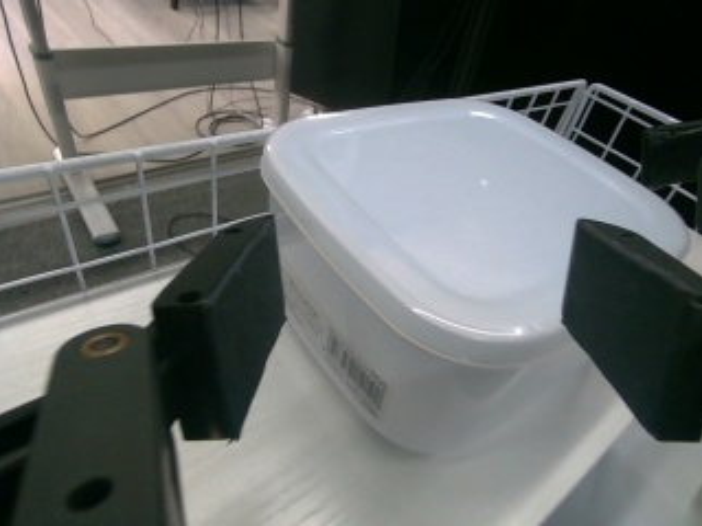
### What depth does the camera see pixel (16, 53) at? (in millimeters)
Close to 2070 mm.

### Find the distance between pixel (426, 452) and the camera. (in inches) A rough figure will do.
Its depth is about 6 in.

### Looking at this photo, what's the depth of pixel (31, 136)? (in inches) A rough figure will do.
Depth: 66 in.

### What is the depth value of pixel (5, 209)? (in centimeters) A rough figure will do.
About 143 cm from the camera.

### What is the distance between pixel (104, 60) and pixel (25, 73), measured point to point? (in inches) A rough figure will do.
Around 34 in, point to point.

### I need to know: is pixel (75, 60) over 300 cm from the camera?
Nope.

